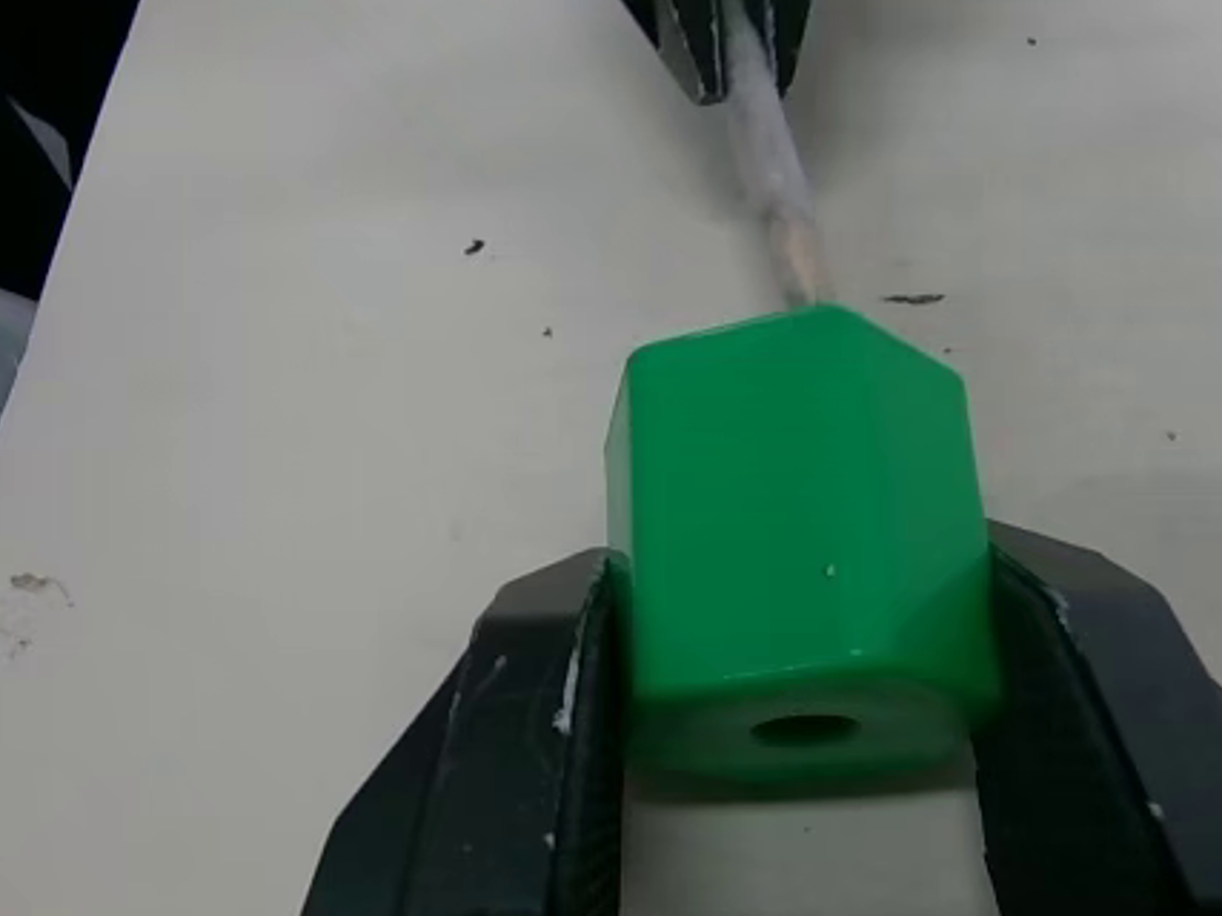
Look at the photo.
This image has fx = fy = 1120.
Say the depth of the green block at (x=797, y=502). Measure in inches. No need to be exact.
Roughly 3 in
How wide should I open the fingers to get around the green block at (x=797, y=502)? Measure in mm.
Roughly 28 mm
